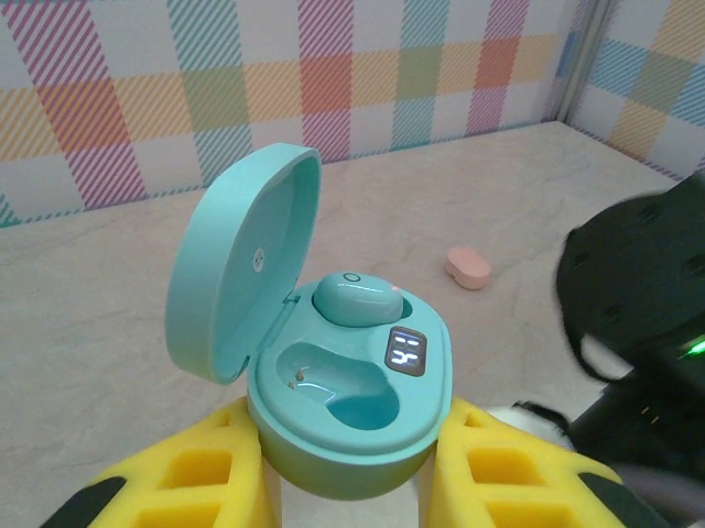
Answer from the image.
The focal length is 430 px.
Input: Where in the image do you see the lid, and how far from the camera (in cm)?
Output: (x=243, y=265), 8.5 cm
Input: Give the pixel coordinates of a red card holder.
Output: I don't see the red card holder anywhere in the frame.
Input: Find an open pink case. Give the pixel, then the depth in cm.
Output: I don't see the open pink case anywhere in the frame.
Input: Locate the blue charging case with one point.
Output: (x=435, y=380)
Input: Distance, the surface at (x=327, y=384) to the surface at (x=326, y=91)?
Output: Close to 68.7 cm.
